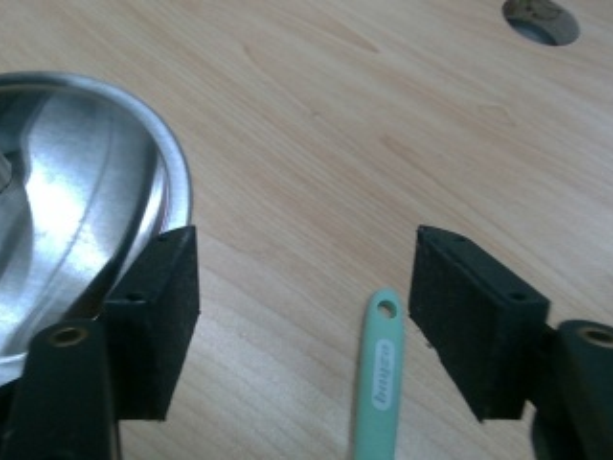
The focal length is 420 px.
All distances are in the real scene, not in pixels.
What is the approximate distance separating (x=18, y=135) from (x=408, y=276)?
0.18 metres

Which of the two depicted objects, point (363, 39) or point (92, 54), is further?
point (363, 39)

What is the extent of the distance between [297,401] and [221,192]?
3.58 inches

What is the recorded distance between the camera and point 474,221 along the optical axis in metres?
0.20

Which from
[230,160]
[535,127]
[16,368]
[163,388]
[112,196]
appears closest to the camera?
[163,388]

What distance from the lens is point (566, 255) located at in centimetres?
19.6

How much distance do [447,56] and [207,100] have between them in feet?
0.47

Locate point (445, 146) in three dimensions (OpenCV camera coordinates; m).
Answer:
(0.069, -0.042, 0.215)

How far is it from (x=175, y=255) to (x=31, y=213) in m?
0.11

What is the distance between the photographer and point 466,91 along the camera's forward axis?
0.777ft

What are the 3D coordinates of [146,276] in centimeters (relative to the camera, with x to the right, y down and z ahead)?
(-3.0, 0.9, 7.6)

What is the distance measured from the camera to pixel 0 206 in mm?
156

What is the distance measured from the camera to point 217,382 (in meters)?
0.14

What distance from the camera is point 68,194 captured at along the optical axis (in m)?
0.17

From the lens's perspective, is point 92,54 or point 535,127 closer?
point 92,54

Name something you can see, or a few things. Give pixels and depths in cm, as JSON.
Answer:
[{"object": "slim mint-green handle", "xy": [380, 374], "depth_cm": 15.3}]

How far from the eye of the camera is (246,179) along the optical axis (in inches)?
7.33

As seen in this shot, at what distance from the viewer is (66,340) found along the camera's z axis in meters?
0.06
